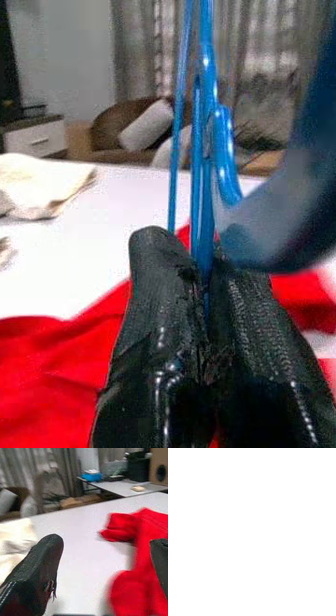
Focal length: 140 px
Query: In three-dimensional space, how far apart are the spot at x=83, y=600 and the spot at x=165, y=581?
1. 8 inches
2. 5 inches
3. 4 inches
4. 2 inches
Result: 1. 8 inches
Query: Find the depth of the spot at x=41, y=588.
1. 3 inches
2. 5 inches
3. 1 inch
Result: 1. 3 inches
Query: I want to know how far the spot at x=167, y=534 is from the camera.
1. 6 inches
2. 36 inches
3. 11 inches
4. 19 inches
Result: 3. 11 inches
